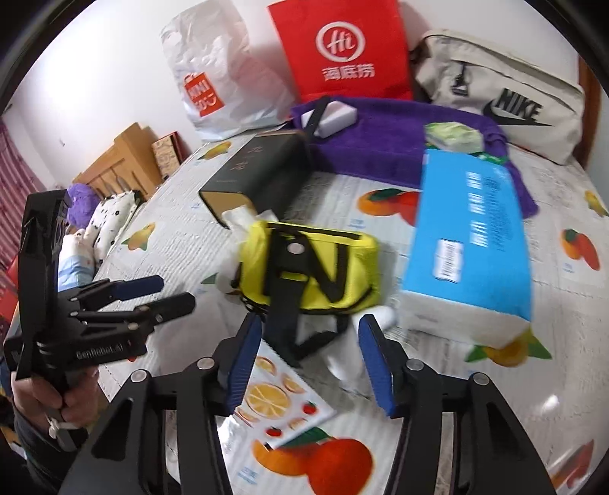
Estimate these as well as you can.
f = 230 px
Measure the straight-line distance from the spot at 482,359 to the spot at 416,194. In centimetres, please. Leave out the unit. 17.8
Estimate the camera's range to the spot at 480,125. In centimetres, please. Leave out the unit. 25.3
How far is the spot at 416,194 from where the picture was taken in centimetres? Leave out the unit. 23.0
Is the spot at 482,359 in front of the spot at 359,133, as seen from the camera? yes
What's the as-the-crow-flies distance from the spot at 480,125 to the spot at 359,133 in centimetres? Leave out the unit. 20.8
